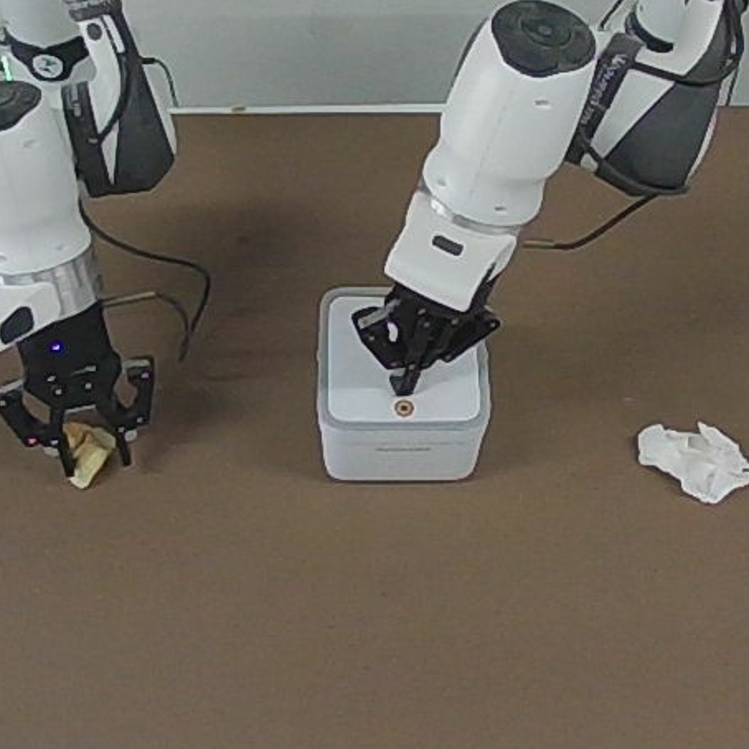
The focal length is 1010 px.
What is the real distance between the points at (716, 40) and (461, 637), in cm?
52.6
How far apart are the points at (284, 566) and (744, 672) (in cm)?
40.4
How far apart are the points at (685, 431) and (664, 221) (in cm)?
28.0
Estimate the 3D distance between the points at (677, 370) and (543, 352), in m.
0.14
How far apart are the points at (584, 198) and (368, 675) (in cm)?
59.2
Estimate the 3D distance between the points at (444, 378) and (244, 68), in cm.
128.9
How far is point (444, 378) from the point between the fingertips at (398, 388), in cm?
4.1
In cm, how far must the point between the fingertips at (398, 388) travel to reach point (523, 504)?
17.6
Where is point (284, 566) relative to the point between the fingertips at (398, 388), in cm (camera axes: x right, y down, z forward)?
-10.1, 16.1, 2.4
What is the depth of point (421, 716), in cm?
83.5
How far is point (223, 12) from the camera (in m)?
1.89
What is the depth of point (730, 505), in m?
0.94
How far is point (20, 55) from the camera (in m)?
1.28
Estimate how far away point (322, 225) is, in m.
1.14
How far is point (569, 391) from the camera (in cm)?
101.7
